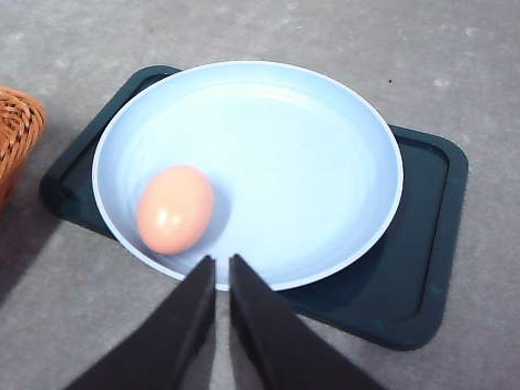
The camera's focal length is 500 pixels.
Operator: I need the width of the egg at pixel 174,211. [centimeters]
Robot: It's about 4.3 centimeters across.
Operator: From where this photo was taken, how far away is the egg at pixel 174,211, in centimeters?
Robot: About 28.6 centimeters.
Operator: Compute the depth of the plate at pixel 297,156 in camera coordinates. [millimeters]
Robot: 357 millimeters from the camera.
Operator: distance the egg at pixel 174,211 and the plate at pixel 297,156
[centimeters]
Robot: Close to 11.2 centimeters.
